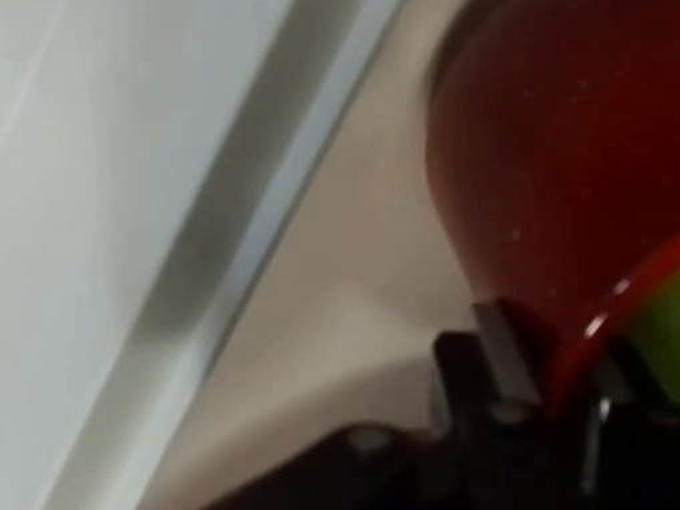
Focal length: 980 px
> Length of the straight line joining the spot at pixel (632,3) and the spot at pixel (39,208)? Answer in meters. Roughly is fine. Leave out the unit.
0.10
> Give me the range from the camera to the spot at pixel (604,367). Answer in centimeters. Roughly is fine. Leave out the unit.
15
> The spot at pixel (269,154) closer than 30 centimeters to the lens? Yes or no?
Yes.
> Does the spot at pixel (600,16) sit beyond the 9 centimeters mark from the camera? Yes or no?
Yes.
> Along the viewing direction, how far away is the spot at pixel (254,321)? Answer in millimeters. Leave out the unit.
215
